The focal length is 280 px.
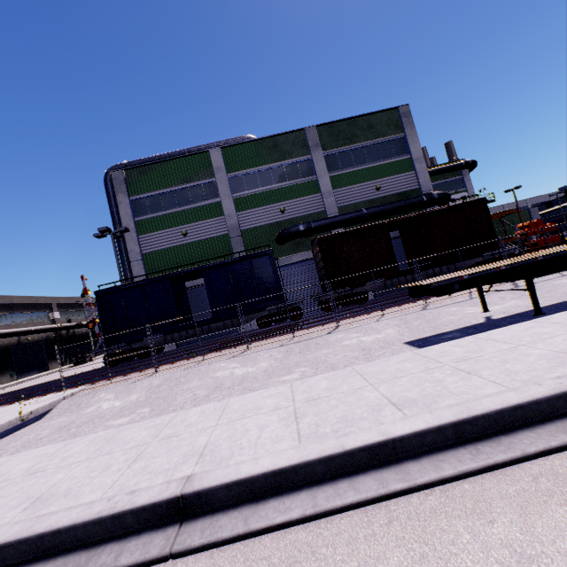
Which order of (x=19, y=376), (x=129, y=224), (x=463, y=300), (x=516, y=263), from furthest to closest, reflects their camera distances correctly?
(x=19, y=376)
(x=129, y=224)
(x=463, y=300)
(x=516, y=263)

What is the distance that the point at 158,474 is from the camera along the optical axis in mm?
3314

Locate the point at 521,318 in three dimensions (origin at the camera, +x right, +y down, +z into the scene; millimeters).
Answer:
(6647, 978, 7922)

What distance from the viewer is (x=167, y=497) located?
2789 mm

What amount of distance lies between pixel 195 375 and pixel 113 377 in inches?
221

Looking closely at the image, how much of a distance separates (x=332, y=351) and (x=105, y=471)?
7174 mm

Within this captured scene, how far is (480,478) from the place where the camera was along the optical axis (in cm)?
242

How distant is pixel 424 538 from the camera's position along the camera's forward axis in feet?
6.62

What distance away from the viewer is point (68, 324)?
146 ft

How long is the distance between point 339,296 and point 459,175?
116 ft

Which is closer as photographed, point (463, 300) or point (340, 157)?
point (463, 300)

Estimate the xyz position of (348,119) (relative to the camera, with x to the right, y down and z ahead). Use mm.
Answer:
(5394, -13614, 23484)

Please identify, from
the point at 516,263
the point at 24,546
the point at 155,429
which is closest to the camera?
the point at 24,546

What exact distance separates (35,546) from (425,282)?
28.1 feet

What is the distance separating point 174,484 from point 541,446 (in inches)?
139

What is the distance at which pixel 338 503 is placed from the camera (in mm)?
2445

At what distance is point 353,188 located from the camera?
914 inches

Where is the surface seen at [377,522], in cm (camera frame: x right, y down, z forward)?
(75, 189, 224)

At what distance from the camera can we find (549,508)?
2002 mm

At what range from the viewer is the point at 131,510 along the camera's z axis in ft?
9.07

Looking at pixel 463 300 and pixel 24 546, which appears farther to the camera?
pixel 463 300

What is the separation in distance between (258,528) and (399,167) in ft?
84.9

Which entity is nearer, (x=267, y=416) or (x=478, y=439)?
(x=478, y=439)
